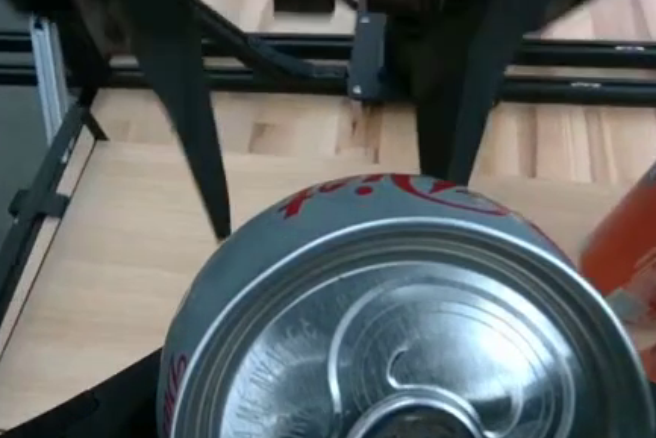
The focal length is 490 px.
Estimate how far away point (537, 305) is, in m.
0.070
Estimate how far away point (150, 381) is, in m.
0.078
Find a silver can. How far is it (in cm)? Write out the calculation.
Location: (405, 388)
Endpoints: (164, 353), (634, 353)
Apparent size = 634 - 164 = 470 px
Real size ≈ 6.7 cm
Distance from the camera = focal length × real size / apparent size = 490 × 6.7 / 470 = 7.0 cm
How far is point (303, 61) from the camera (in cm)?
53.4
